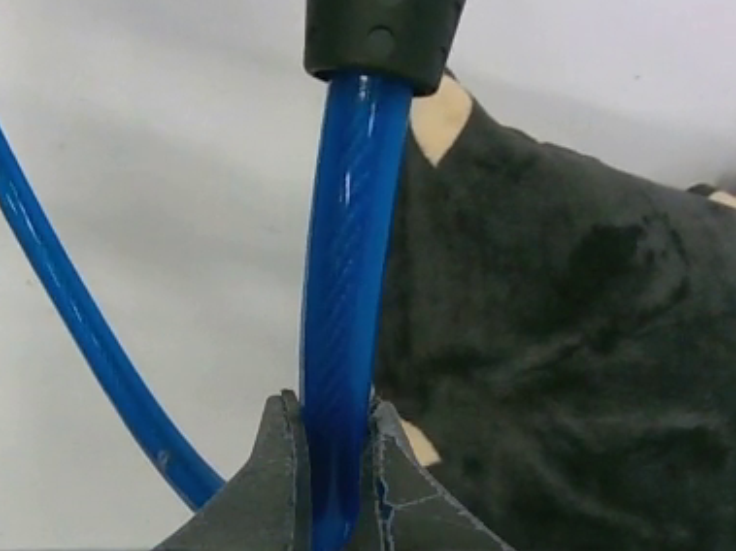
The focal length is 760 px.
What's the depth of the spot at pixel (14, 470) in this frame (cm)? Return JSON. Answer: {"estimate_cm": 38.0}
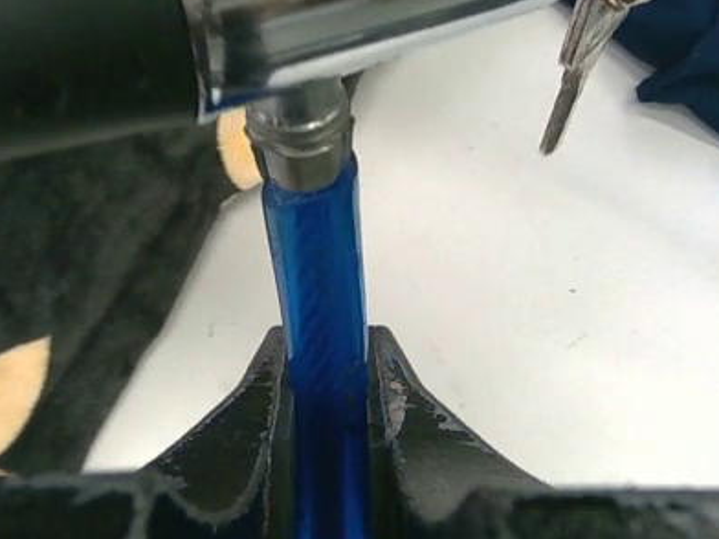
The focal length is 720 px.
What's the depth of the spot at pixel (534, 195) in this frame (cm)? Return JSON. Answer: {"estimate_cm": 45.9}
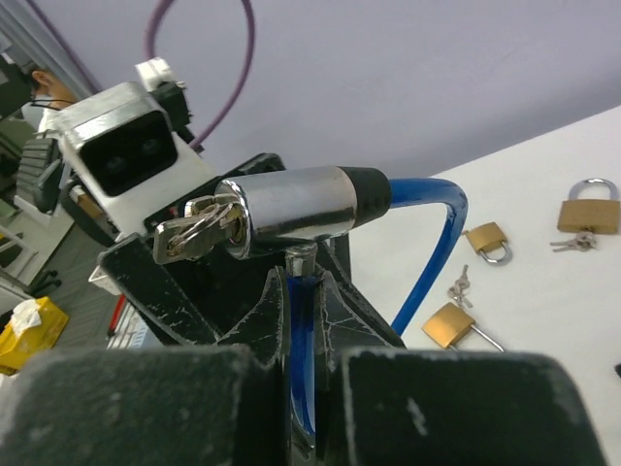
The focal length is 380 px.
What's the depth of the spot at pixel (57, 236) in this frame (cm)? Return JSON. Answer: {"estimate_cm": 425.6}
